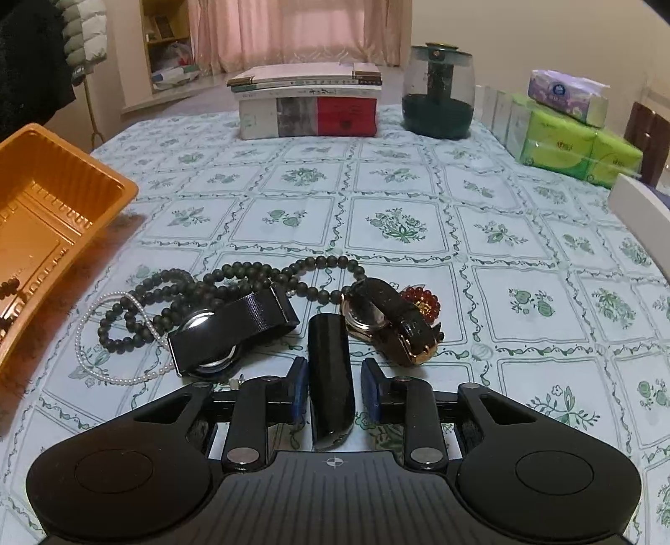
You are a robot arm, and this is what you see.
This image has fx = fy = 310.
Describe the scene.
A black two-jawed gripper reaches over a table covered with a patterned cloth. Watches, dark beads and a shiny black cylindrical object lie near the jaws, with an orange basket to the left. Stacked books or boxes, a glass container and tissue packs sit farther back, and there is a pink curtain behind them.
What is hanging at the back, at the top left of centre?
A pink curtain
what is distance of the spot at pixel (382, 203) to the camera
28.5 centimetres
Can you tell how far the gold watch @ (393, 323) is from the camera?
15.3 centimetres
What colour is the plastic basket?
Orange
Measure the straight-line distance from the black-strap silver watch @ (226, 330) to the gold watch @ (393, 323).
8.7 centimetres
